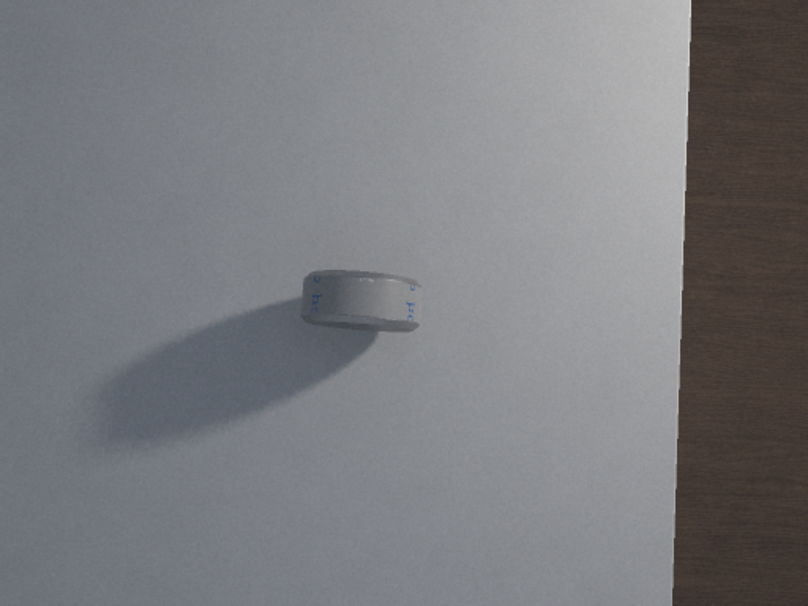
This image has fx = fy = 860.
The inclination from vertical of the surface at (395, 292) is 55°.
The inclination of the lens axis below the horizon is 84°.
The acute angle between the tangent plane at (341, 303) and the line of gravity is 75°.
